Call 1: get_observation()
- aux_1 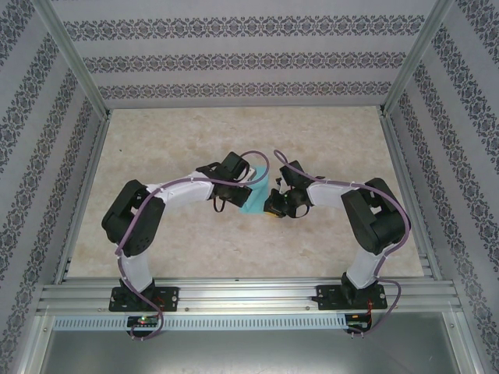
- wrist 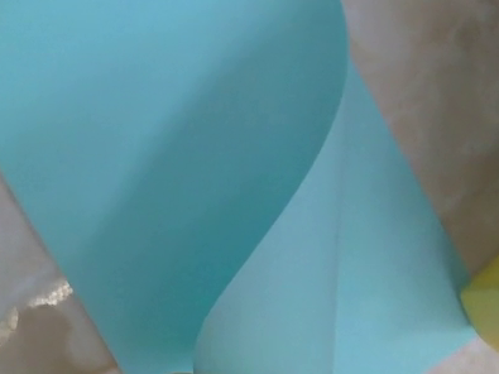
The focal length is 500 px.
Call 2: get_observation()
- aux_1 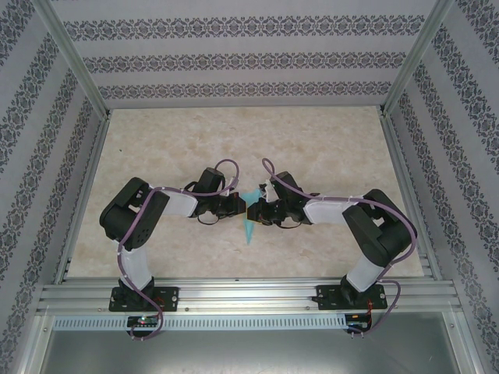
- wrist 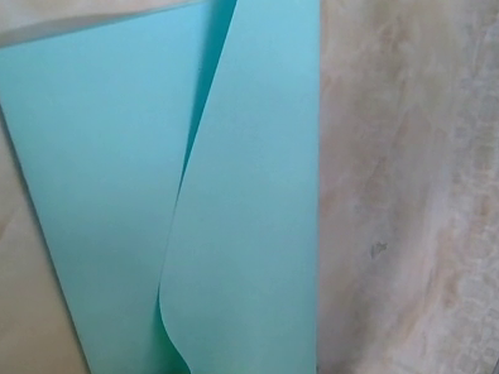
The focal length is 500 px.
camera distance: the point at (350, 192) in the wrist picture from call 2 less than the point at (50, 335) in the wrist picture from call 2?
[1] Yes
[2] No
[2] No
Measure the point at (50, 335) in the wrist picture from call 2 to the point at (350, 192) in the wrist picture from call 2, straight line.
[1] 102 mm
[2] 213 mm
[1] 102 mm
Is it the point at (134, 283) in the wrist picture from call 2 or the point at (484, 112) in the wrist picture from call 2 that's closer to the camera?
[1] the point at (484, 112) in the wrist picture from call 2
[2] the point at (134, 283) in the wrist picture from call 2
[2] the point at (134, 283) in the wrist picture from call 2
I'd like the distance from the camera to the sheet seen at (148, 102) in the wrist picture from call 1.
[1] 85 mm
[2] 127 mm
[2] 127 mm
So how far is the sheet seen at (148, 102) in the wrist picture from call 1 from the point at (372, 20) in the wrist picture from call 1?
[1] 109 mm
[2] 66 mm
[2] 66 mm
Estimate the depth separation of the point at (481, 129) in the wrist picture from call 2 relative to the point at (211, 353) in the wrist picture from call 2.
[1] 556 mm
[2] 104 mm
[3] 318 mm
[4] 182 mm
[4] 182 mm
